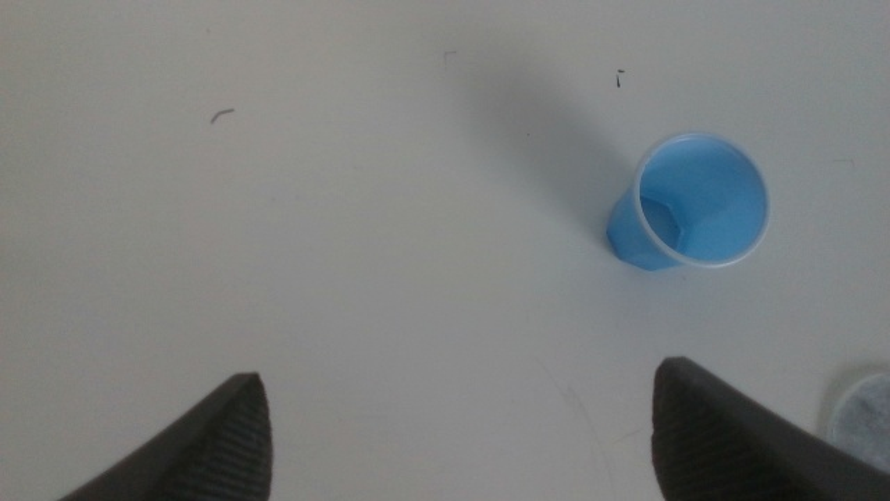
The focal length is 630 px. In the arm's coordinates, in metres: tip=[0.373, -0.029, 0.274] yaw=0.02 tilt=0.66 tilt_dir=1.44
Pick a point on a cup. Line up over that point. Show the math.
Cup: at (691, 205)
Going straight down, the gripper lands at: (414, 421)
Offset right in the picture: about 0.166 m
Offset up in the picture: about 0.116 m
Picture right, in the arm's axes = (cos(yaw), sin(yaw)) = (cos(0.02), sin(0.02)) = (1.000, 0.020)
Picture up, in the arm's axes = (-sin(yaw), cos(yaw)) = (-0.020, 1.000)
Move = offset right * picture right + offset up * picture up = 0.166 * (1.000, 0.020) + 0.116 * (-0.020, 1.000) = (0.164, 0.119) m
Goal = tip + move = (0.373, -0.029) + (0.164, 0.119) = (0.537, 0.090) m
Length of the move = sqrt(0.164^2 + 0.119^2) = 0.203 m
Lined up to begin with (within 0.02 m)? 0.203 >= 0.02, so no
